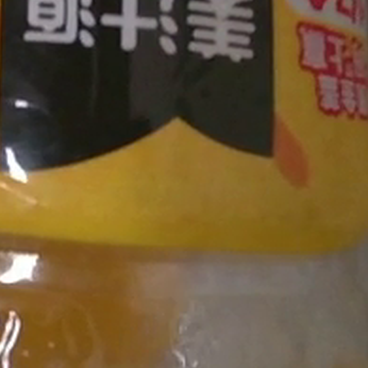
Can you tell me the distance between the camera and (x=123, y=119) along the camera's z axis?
0.067 metres

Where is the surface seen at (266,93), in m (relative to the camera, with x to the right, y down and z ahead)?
(0.008, -0.009, 0.072)

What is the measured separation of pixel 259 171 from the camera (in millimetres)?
72

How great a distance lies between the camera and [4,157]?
66mm

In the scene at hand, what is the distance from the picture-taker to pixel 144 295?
7.3 cm

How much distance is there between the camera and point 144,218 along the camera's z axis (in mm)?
68

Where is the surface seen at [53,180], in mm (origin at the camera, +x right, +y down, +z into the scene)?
(-12, 0, 66)

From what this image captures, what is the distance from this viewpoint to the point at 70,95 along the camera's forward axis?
66 mm

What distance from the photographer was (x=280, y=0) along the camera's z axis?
0.239 ft

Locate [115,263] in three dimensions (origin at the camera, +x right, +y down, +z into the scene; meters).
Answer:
(-0.007, 0.007, 0.071)

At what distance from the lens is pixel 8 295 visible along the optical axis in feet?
0.233

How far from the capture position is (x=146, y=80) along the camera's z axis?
0.067 m
